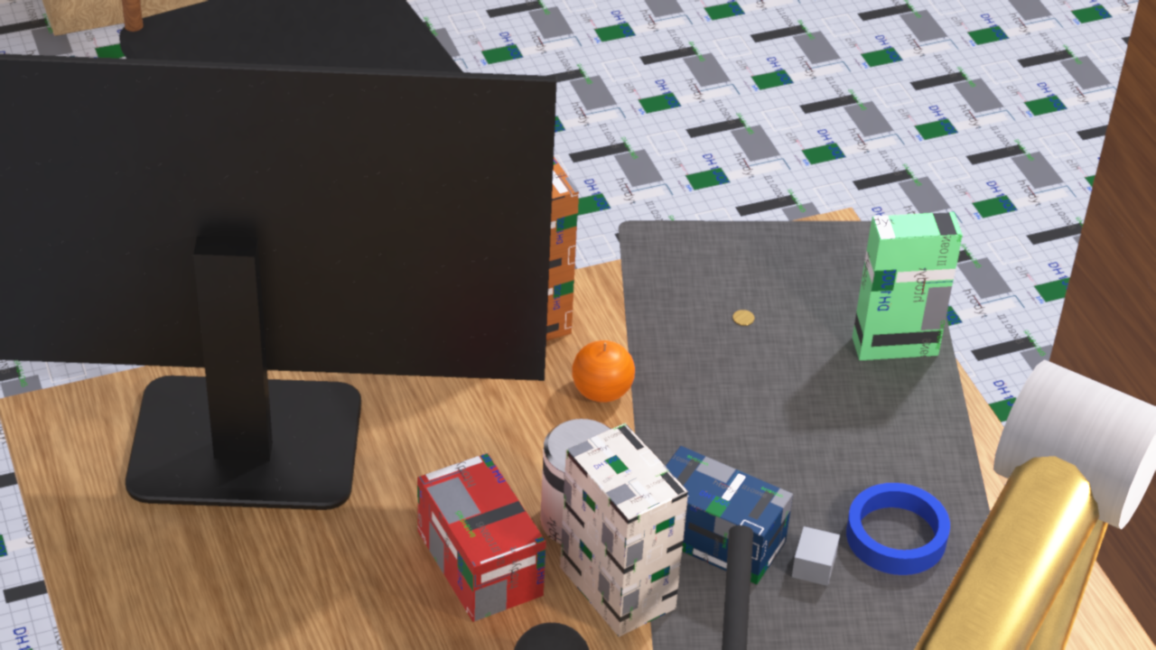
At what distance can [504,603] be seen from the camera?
7.172 feet

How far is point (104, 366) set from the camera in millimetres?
3721

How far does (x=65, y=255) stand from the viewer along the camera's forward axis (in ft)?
7.078

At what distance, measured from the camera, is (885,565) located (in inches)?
88.12

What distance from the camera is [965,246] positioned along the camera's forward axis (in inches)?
157.85

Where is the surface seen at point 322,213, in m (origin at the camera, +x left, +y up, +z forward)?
(0.230, 0.101, 2.118)

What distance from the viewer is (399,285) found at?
2.177 metres

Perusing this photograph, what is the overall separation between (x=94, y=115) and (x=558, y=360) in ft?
1.980

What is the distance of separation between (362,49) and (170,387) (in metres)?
1.312

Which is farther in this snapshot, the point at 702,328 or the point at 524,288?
the point at 702,328

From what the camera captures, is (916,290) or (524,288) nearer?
(524,288)

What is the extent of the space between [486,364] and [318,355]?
0.526 ft

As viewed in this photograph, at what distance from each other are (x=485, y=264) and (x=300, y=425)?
0.308 m

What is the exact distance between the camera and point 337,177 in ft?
6.851

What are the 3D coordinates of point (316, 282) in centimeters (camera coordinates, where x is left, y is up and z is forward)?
(24.2, 4.0, 217.6)

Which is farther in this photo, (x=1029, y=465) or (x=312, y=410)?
(x=312, y=410)

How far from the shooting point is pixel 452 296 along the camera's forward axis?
2186 mm
